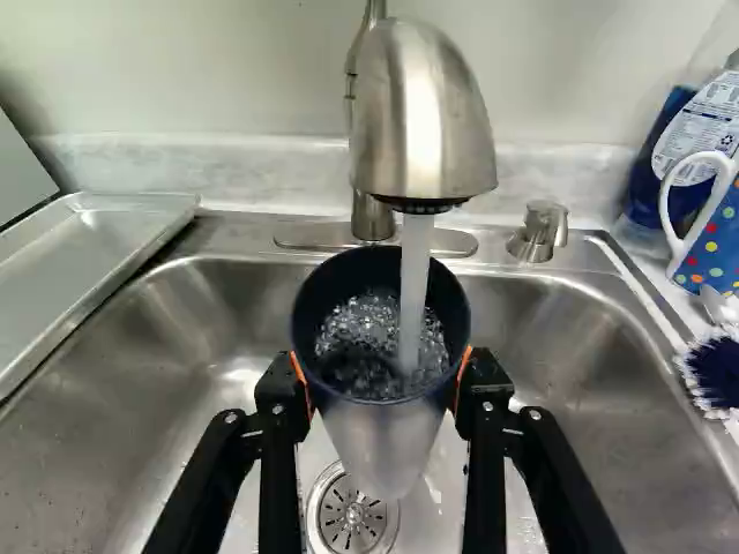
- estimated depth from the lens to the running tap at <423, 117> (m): 0.09
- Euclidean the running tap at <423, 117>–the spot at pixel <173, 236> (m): 0.39
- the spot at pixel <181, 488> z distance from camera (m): 0.09
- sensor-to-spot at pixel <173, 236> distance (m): 0.36
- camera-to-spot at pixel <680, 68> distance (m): 0.29
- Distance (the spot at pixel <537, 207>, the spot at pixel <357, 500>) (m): 0.41
